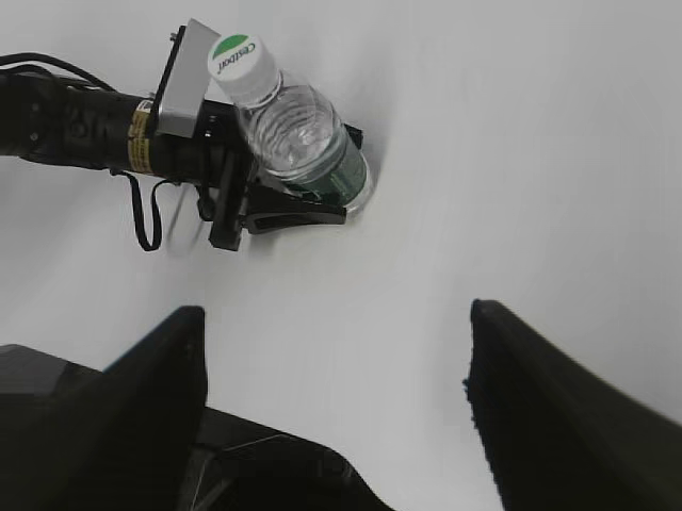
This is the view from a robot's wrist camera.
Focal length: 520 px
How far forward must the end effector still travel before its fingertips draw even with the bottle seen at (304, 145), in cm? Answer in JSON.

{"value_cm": 20.9}

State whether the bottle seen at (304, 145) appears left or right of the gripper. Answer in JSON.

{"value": "left"}

